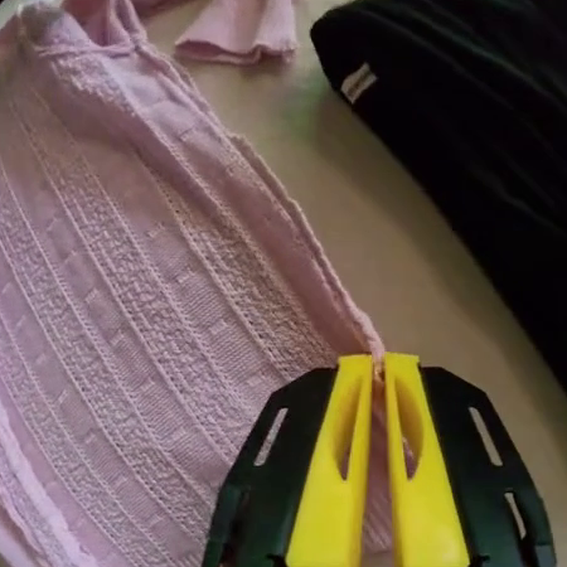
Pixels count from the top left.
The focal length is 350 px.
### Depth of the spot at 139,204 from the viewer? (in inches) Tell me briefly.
The distance between the lens and the spot at 139,204 is 8.1 in.

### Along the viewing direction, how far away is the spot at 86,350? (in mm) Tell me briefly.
The estimated depth of the spot at 86,350 from the camera is 197 mm.

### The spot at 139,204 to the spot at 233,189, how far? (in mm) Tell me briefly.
A string stretched from the spot at 139,204 to the spot at 233,189 would measure 60 mm.

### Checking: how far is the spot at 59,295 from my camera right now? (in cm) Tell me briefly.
The spot at 59,295 sits 20.6 cm from the camera.

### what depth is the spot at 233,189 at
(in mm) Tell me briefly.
From where the picture was taken, the spot at 233,189 is about 189 mm away.

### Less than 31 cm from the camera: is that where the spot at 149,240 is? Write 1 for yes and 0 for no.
1

